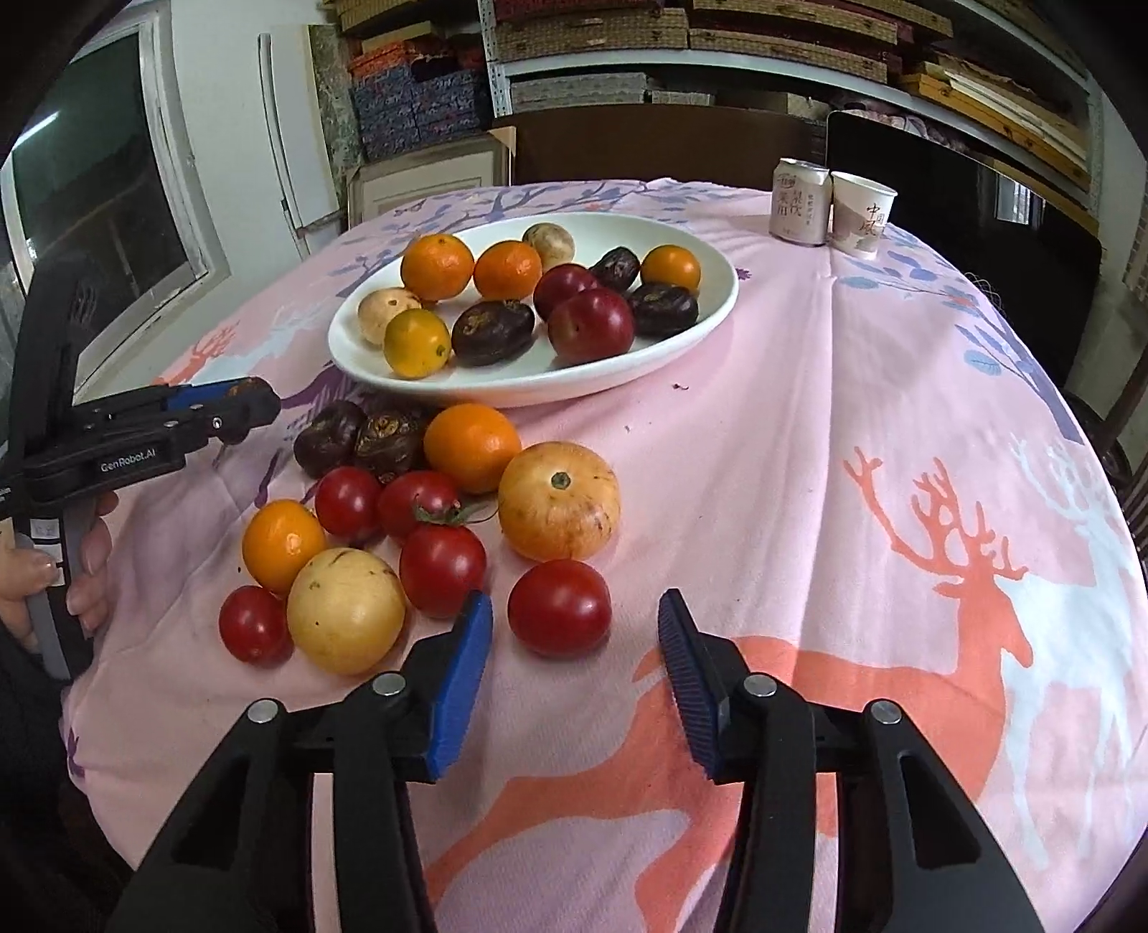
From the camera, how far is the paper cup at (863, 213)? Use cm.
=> 30.4
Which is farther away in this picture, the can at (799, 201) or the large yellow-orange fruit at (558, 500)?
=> can
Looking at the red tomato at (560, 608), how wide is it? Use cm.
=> 3.0
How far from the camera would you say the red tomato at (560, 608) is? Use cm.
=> 11.9
